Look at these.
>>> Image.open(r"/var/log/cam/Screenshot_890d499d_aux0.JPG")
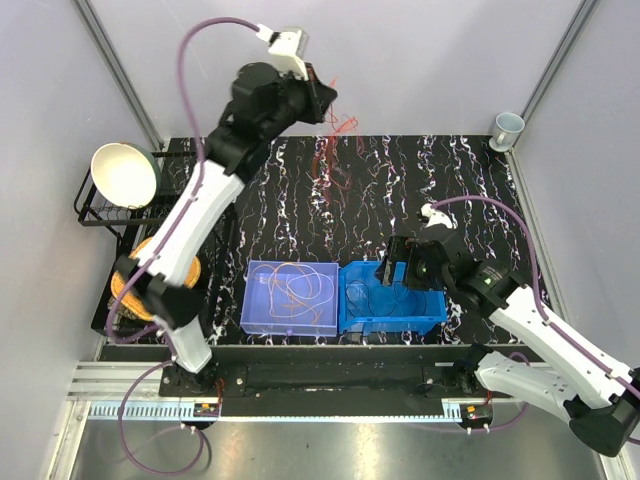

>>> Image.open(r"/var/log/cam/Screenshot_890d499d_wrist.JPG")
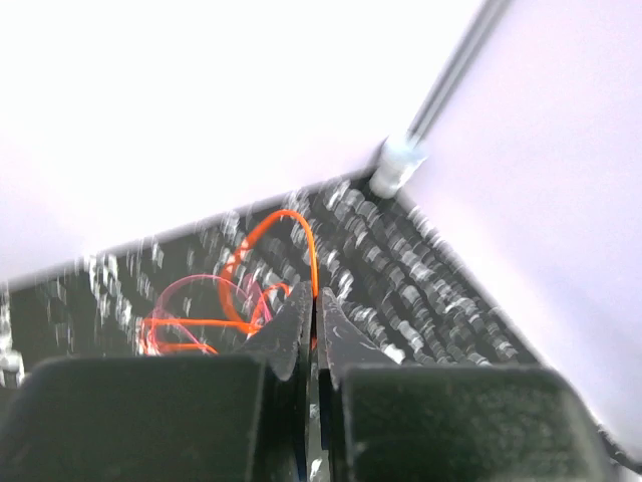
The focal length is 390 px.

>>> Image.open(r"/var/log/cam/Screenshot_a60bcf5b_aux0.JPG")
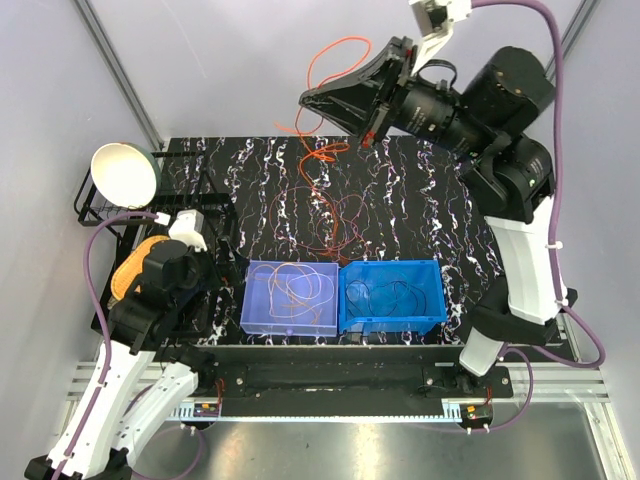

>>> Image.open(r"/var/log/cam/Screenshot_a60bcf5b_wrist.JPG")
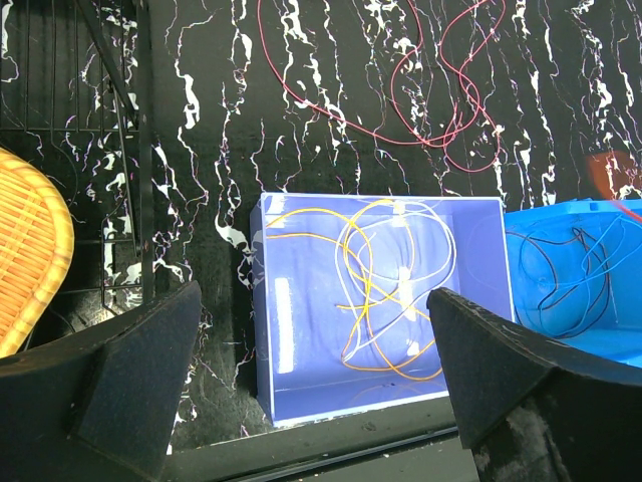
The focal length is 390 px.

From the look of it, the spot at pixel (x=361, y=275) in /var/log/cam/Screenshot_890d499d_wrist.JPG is 69.8cm from the camera.
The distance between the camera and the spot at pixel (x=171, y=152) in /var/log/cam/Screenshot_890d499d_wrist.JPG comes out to 50.6cm.
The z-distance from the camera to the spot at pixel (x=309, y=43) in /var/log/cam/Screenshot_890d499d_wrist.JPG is 49.0cm.
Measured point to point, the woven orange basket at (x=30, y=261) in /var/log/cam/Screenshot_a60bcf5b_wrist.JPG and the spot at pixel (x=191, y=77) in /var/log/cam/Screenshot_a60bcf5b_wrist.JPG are 21.0cm apart.
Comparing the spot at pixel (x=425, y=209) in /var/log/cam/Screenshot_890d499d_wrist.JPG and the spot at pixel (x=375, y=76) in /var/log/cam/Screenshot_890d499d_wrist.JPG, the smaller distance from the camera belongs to the spot at pixel (x=375, y=76) in /var/log/cam/Screenshot_890d499d_wrist.JPG.
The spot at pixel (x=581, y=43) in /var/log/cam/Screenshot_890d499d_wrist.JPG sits 55.8cm from the camera.
